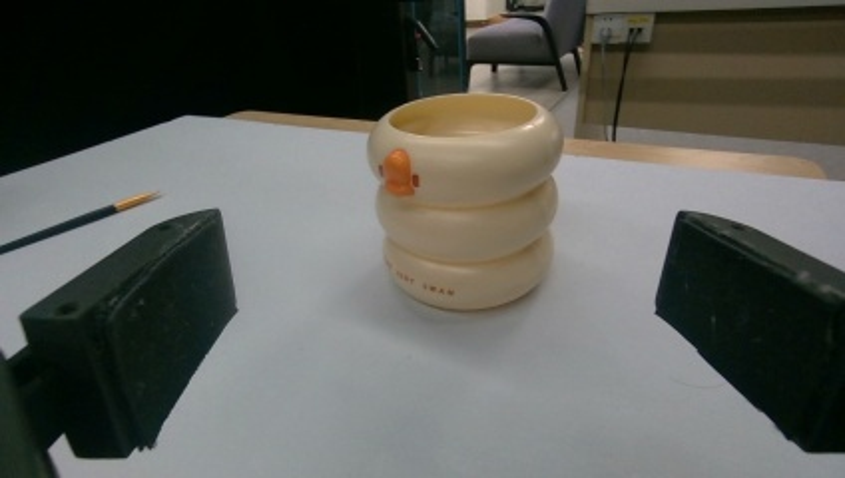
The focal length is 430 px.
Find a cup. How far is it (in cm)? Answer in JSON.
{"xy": [465, 200], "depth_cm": 20.1}
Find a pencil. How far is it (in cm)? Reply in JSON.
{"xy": [74, 222], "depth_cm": 37.8}
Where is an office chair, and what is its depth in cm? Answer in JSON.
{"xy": [523, 40], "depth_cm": 316.1}
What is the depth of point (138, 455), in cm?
18.6
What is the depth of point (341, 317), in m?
0.25
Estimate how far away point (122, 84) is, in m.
1.21
